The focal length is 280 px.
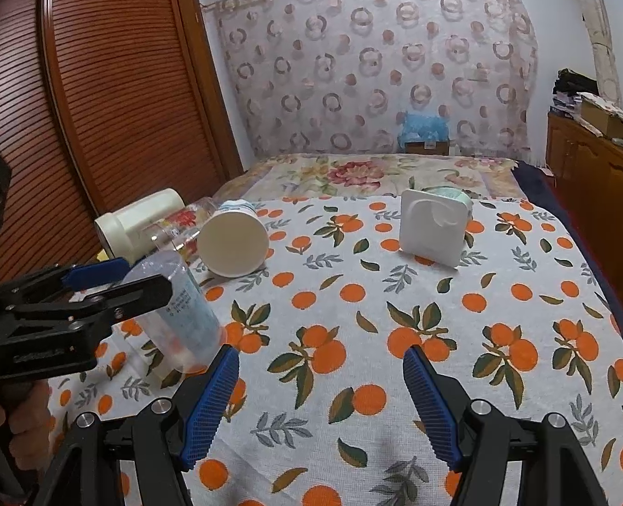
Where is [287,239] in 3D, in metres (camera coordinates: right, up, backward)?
(-0.027, 0.016, -0.325)

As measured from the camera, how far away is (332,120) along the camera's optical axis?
2.00 meters

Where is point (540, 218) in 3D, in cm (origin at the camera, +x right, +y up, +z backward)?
(28.3, 5.1, -26.6)

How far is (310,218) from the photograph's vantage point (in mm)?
357

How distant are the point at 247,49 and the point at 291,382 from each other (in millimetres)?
2394

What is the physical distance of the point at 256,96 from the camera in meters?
2.02

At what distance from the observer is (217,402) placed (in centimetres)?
8.7

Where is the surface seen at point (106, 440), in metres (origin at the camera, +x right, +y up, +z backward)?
(-0.065, -0.056, -0.055)

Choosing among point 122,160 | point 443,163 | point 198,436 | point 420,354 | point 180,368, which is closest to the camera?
point 198,436

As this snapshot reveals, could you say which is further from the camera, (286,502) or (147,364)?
(147,364)

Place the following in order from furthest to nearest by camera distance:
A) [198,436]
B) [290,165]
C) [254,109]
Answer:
[254,109] → [290,165] → [198,436]

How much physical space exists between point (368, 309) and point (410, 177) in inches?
39.70

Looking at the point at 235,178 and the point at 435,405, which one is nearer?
the point at 435,405

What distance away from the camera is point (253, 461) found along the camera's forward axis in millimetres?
131

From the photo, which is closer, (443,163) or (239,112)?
(443,163)

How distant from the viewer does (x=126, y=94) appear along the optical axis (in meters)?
0.80

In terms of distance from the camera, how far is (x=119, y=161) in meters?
0.83

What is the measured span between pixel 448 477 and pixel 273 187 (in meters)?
1.18

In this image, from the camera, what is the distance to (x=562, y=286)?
0.588 feet

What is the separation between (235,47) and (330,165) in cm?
149.7

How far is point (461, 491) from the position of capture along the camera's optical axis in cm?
4.0

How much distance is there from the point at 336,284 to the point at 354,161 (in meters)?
1.21

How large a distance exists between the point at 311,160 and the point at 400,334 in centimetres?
135.7
